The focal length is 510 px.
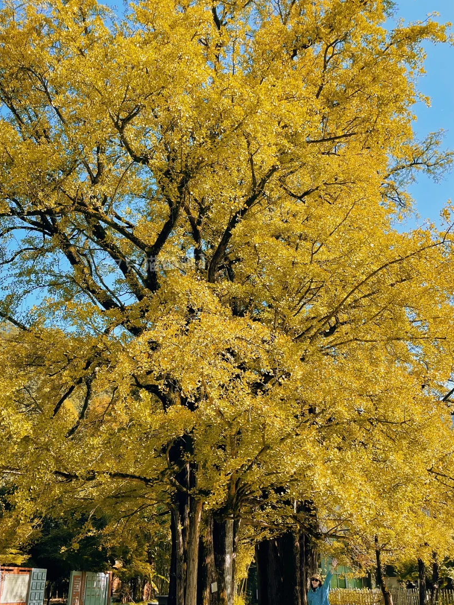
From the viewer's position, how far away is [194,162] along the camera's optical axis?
9.36m

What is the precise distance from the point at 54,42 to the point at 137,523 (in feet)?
39.3

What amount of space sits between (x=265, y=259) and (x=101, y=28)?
498 cm

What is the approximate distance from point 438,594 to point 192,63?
22451 millimetres

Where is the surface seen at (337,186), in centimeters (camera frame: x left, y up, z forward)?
(-241, 254, 1133)

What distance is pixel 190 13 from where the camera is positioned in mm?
9635

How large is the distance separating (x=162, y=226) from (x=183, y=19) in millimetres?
4289

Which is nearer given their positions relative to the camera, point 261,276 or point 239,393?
point 239,393

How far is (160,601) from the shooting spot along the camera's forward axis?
24657 mm

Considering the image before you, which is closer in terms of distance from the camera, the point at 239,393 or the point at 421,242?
the point at 239,393

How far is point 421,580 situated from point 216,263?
18155 millimetres

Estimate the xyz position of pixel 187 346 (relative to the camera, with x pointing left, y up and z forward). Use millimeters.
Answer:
(589, -651, 7620)

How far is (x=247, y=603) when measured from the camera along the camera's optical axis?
30.2 metres

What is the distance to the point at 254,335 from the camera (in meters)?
7.97

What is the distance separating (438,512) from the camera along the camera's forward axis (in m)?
12.8

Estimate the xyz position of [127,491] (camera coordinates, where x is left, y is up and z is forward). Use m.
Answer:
(2.15, -4.07, 11.01)

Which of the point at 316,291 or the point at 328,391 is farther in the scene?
the point at 316,291

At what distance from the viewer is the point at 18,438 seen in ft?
24.8

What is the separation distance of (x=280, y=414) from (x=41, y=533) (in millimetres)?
10147

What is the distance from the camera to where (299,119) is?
8.83m

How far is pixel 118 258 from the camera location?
439 inches
